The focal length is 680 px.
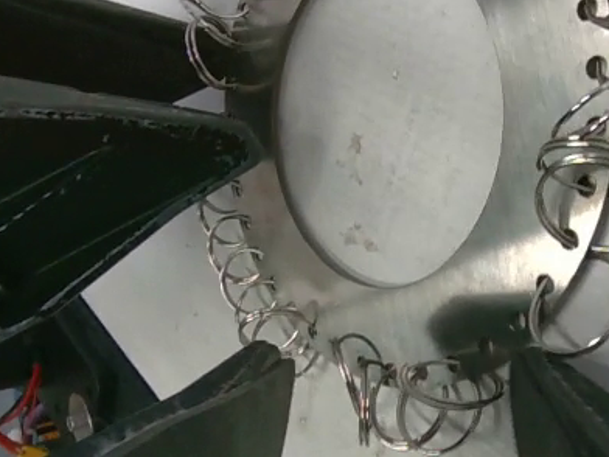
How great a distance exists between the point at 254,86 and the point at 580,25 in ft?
0.385

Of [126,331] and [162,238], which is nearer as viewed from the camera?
[162,238]

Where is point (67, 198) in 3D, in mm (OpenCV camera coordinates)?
(-58, -7, 180)

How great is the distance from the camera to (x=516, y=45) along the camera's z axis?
14.2 centimetres

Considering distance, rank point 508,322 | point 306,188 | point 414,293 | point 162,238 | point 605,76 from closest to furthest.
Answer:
point 605,76 → point 508,322 → point 414,293 → point 306,188 → point 162,238

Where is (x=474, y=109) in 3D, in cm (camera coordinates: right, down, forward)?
(3.9, -2.7, 15.3)

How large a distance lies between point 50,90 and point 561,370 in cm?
13.2

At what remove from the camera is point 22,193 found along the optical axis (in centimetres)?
17.5

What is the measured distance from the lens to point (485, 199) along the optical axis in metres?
0.152

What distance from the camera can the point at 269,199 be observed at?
0.728ft

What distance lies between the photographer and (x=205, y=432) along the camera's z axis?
94mm

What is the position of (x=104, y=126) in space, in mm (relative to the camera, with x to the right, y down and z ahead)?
(-47, -24, 173)

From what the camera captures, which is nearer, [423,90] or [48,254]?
[423,90]

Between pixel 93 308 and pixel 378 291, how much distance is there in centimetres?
21.6

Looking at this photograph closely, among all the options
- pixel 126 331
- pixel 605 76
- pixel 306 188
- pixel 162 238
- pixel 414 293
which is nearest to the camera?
pixel 605 76

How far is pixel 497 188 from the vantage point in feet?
0.489

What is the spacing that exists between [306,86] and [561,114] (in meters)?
0.087

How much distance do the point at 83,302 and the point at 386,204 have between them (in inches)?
9.44

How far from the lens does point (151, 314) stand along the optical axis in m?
0.306

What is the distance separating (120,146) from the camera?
177mm

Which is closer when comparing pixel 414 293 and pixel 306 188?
pixel 414 293

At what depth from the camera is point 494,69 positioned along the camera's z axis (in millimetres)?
147

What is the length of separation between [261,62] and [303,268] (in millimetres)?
66
